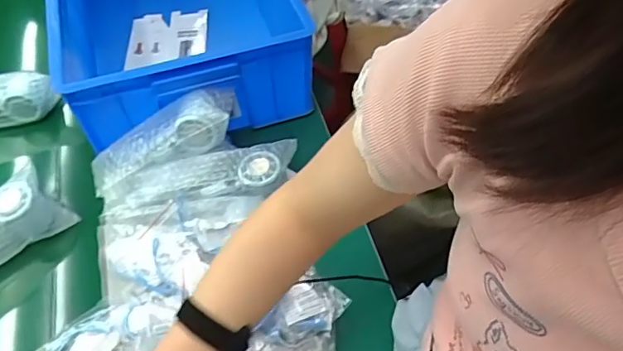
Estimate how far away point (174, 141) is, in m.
0.645
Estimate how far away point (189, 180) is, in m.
0.642
